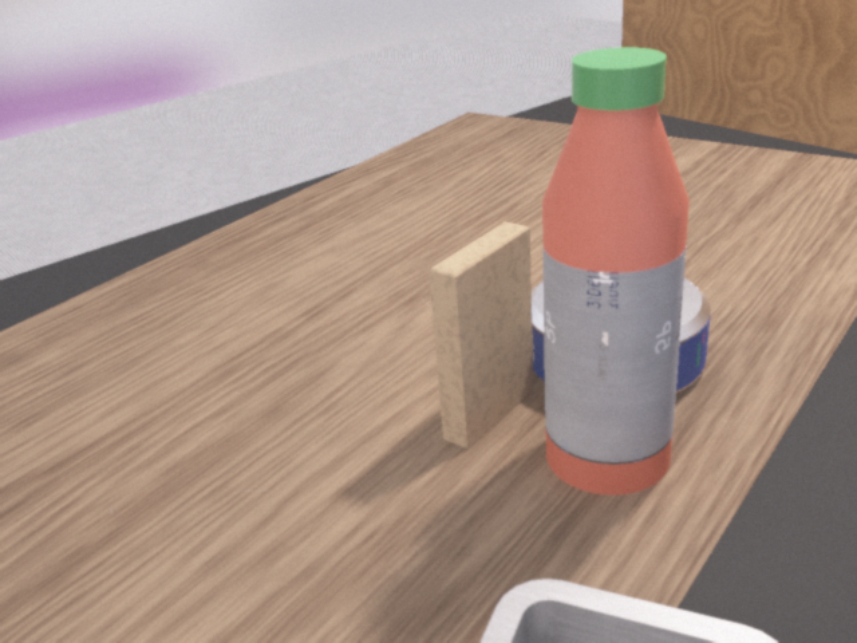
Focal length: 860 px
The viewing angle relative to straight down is 61 degrees.
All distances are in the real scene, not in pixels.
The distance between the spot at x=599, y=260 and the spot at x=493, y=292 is 7 centimetres.
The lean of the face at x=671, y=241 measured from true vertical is 0 degrees.
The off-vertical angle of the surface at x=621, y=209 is 21 degrees.
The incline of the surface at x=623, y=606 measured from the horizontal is 0 degrees.
